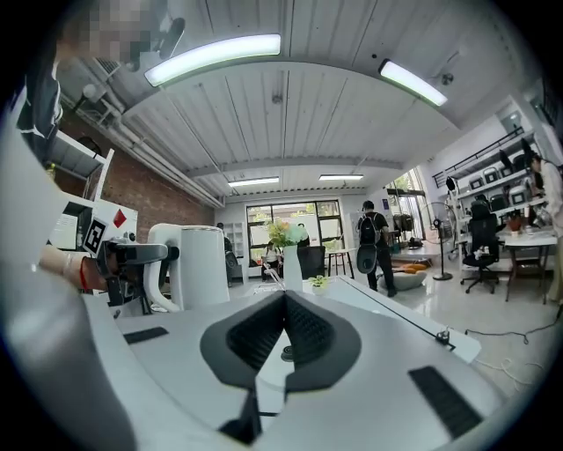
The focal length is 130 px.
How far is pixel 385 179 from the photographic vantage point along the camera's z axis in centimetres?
357.6

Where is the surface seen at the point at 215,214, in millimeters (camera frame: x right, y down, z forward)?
(-2398, -388, 4354)

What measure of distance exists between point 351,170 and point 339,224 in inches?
73.43

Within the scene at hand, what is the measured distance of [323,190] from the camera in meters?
4.554

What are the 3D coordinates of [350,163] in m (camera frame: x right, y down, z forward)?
(1.631, -1.512, 2.865)

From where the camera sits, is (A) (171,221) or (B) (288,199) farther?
(B) (288,199)

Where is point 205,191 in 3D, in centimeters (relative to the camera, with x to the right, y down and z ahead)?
(-204.4, -89.0, 313.7)

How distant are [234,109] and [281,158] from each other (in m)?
1.476

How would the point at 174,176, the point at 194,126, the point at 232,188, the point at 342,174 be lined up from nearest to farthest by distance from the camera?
the point at 194,126 < the point at 174,176 < the point at 342,174 < the point at 232,188

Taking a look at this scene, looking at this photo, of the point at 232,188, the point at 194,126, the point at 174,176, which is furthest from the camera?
the point at 232,188

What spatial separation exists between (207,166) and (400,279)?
14.428 ft

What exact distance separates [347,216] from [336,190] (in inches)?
41.05

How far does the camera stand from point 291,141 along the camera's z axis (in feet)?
7.588

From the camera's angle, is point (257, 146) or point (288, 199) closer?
point (257, 146)

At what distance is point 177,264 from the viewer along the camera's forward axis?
0.223 m

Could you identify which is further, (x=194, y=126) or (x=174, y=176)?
(x=174, y=176)

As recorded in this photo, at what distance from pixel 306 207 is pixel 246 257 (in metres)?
2.642

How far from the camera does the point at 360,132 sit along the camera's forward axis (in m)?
2.030

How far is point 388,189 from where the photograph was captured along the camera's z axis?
4.449 m

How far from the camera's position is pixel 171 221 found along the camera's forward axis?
2.389 metres

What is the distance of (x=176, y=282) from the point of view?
217mm

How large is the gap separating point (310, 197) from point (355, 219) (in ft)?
5.578

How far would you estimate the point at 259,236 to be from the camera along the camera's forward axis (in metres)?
4.434
